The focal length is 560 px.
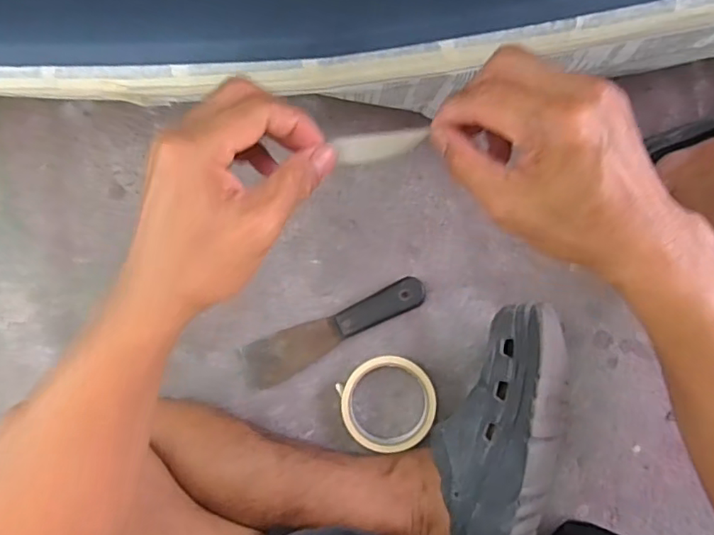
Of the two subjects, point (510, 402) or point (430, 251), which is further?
point (430, 251)

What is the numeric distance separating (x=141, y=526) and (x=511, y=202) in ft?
1.174

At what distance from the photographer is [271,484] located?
1.560ft

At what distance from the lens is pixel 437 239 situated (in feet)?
1.937

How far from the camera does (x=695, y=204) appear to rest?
1.662ft

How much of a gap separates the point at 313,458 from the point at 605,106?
1.272 feet

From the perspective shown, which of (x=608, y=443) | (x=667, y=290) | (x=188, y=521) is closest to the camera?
(x=667, y=290)

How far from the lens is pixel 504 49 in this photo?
11.26 inches

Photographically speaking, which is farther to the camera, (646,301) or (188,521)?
(188,521)

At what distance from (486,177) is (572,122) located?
0.179 ft

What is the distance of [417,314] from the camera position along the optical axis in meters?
0.586

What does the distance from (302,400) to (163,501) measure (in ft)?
0.587

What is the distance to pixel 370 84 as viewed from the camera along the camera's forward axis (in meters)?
0.417

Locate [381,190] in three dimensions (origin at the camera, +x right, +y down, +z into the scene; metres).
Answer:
(0.026, -0.081, 0.593)

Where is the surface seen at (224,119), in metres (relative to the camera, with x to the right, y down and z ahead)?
(-0.063, -0.070, 0.264)

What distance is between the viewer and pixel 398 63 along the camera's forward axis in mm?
402

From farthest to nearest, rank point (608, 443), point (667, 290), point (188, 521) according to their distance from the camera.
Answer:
point (608, 443), point (188, 521), point (667, 290)

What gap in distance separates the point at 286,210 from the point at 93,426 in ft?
0.476

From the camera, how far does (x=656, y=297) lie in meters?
0.272

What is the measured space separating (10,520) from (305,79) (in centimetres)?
31.6

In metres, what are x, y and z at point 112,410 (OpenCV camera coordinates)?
(-0.124, 0.072, 0.282)

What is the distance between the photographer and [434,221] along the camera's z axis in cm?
58.9

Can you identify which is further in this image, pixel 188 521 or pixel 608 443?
pixel 608 443
